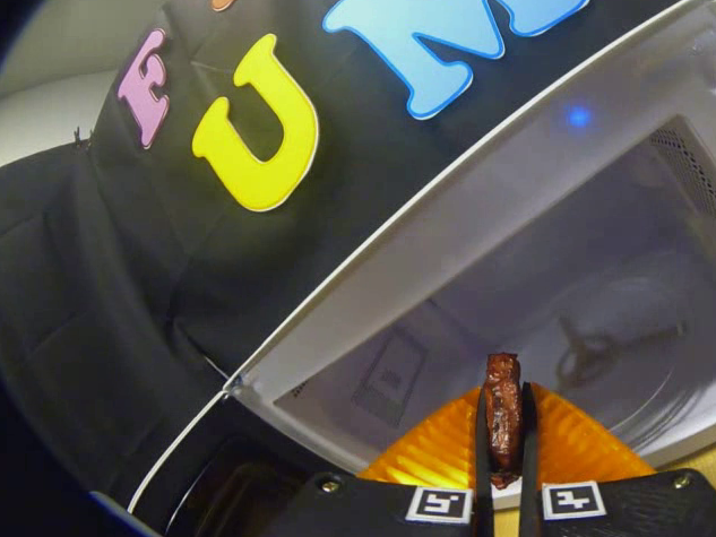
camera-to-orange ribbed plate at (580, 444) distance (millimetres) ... 80
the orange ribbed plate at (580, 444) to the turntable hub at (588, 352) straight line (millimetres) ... 216
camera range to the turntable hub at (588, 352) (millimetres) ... 254
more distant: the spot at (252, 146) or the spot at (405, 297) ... spot at (252, 146)
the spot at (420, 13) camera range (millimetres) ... 424
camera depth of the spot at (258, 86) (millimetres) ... 604
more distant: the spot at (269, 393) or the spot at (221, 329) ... spot at (221, 329)
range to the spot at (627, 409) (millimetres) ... 182
